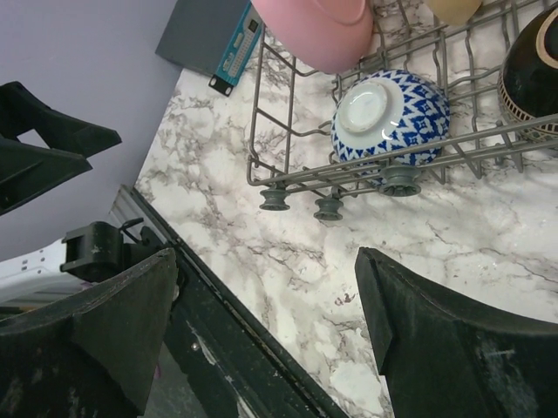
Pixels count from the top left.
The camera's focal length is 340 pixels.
Input: Checking: how far is the point at (130, 176) from the point at (298, 328) in inches? Leave out the unit.
Output: 24.3
Input: Checking: how far is the point at (157, 218) from the point at (531, 213) in inches? Leave out the unit.
Output: 23.3
Input: Checking: how far is the point at (539, 284) from the point at (381, 286) in inches? Leave out the unit.
Output: 8.1
Input: Compare the point at (157, 218) with the point at (68, 122): which one is closer to the camera?
Output: point at (68, 122)
